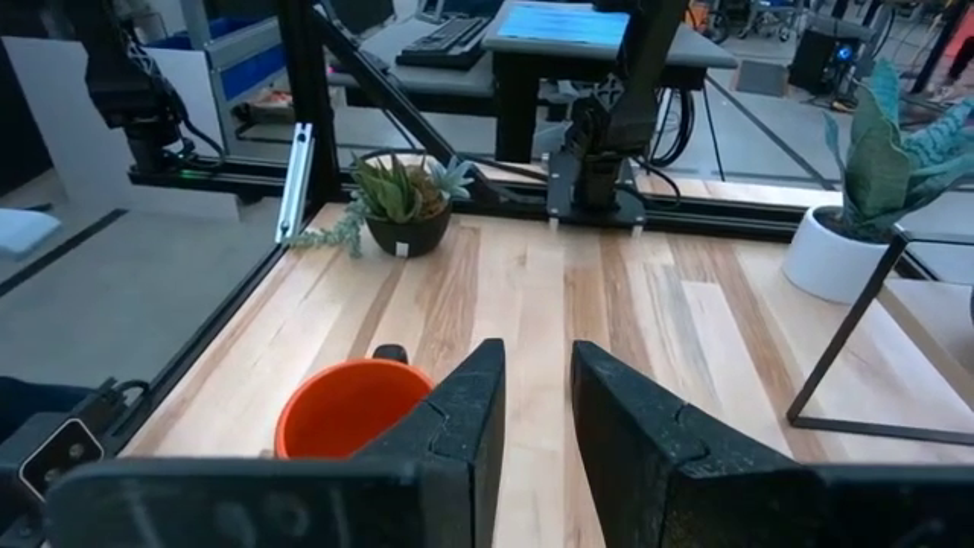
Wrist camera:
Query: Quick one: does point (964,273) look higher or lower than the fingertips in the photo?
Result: In the photo, point (964,273) appears higher than the fingertips.
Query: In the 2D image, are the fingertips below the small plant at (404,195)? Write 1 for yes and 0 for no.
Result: 1.
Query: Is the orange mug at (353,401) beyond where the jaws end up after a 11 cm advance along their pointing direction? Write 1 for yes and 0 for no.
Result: 1
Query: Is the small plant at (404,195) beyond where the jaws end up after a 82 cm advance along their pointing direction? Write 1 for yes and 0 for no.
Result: 0
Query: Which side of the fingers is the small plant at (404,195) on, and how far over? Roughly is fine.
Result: 4 in to the left, roughly.
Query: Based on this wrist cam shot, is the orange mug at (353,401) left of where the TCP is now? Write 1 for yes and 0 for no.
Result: 1
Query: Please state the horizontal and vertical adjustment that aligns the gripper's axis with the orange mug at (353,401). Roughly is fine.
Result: Shift 4 in to the left and 5 in down.
